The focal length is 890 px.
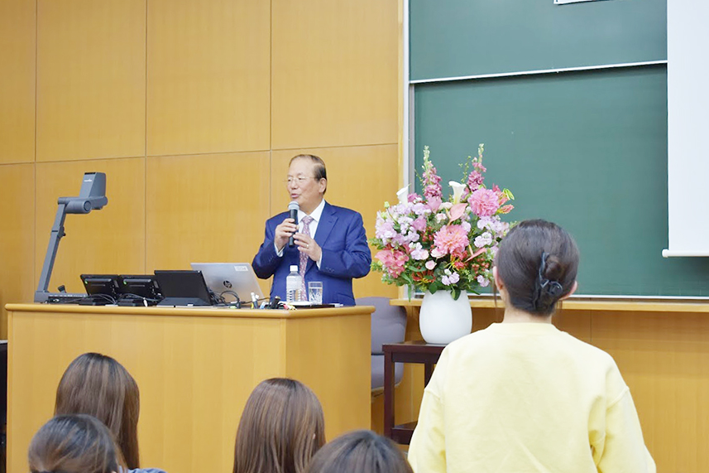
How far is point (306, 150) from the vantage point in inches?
220

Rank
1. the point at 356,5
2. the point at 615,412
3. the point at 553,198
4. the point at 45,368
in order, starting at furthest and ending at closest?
1. the point at 356,5
2. the point at 553,198
3. the point at 45,368
4. the point at 615,412

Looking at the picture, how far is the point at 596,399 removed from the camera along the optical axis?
1.60 metres

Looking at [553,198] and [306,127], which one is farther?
[306,127]

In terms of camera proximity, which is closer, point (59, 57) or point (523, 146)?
point (523, 146)

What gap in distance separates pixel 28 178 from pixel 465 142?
3.49 m

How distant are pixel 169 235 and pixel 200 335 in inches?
108

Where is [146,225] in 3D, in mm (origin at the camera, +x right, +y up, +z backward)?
(-1430, 74, -6099)

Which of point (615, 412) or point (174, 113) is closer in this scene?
point (615, 412)

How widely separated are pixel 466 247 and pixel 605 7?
1.62 metres

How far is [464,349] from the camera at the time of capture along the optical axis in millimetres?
1707

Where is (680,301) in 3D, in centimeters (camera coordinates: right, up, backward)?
(153, -30, -417)

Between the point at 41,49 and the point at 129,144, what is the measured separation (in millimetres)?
1085

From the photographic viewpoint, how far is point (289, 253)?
4.06 metres

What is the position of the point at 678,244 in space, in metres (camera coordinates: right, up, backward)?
(1.49, -0.04, -4.08)

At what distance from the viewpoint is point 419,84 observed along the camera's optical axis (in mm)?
4745

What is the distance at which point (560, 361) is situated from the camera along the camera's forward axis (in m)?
1.64

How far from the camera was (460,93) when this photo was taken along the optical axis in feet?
15.3

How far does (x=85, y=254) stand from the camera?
629 cm

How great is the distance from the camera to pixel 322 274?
159 inches

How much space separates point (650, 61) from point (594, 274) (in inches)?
41.6

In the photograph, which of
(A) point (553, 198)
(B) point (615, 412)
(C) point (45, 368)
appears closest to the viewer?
(B) point (615, 412)

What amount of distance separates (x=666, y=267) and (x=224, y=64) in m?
3.14
